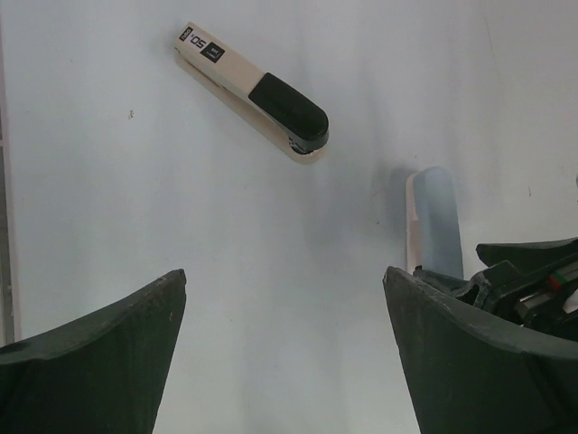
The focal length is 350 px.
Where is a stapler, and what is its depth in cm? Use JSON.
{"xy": [284, 115], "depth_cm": 26.1}
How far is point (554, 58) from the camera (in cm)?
33.7
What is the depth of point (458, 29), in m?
0.33
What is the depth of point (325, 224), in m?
0.32
